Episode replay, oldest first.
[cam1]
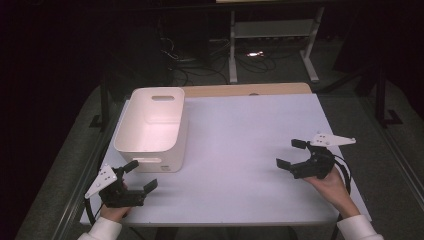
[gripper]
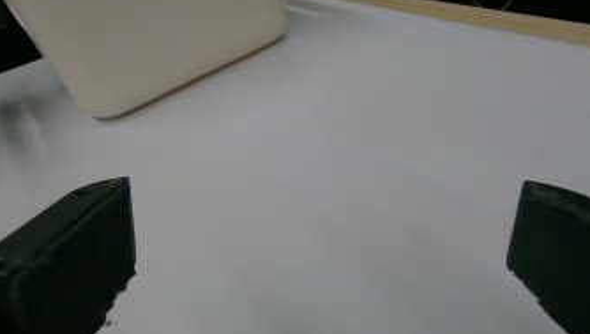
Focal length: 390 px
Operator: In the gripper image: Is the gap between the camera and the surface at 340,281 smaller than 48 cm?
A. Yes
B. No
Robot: A.
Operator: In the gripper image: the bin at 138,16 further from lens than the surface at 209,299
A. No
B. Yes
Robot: B.
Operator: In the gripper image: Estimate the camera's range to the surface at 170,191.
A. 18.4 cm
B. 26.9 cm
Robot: B.
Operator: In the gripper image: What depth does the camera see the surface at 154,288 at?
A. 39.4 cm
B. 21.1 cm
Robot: B.
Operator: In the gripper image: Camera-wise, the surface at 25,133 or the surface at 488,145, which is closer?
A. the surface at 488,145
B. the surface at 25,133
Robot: A.
